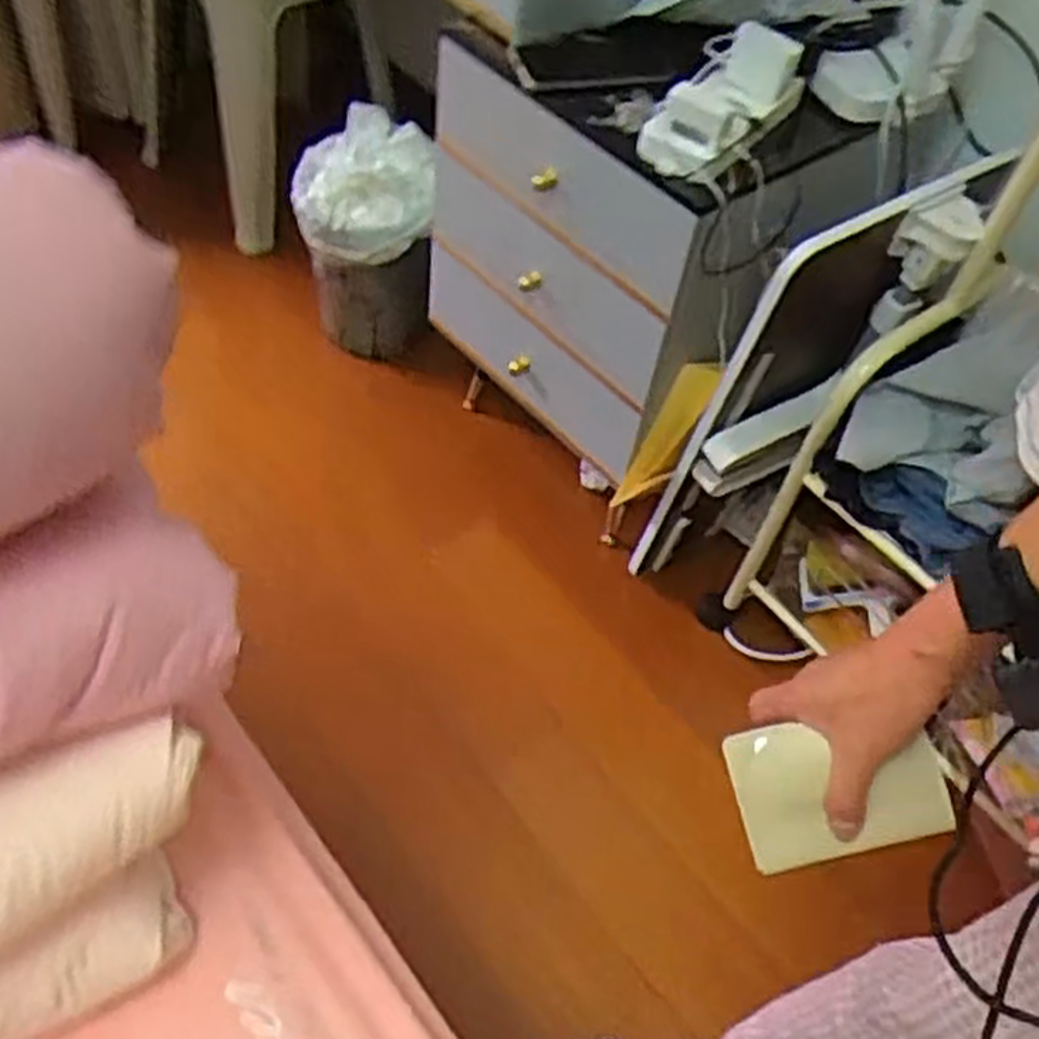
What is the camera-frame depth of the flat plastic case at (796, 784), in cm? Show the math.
Opposite edges: (738, 807), (938, 759)
Real size parallel to the image plane: about 11.5 cm
Apparent size = sqrt((938 - 738)^2 + (807 - 759)^2) = 206 px
Focal length: about 1030 px
Depth = focal length * real size / apparent size = 1030 * 11.5 / 206 = 57.5 cm
